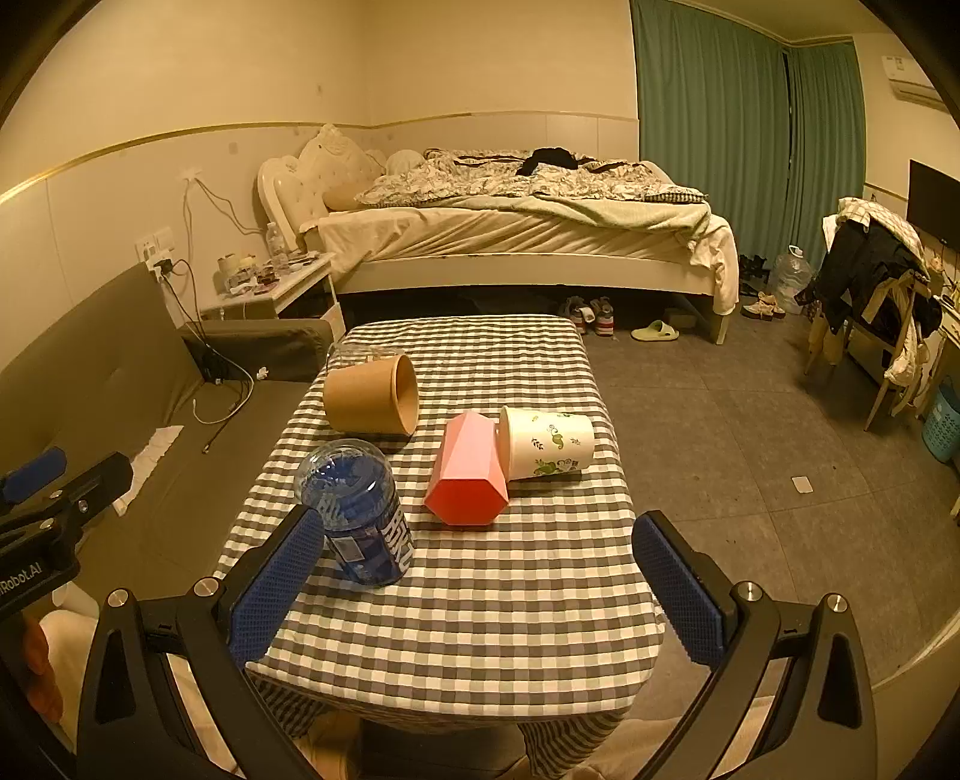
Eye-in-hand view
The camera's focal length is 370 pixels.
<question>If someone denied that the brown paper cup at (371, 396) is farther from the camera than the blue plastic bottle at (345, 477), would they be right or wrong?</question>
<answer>Wrong.</answer>
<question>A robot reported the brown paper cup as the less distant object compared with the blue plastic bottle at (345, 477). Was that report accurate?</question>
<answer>No.</answer>
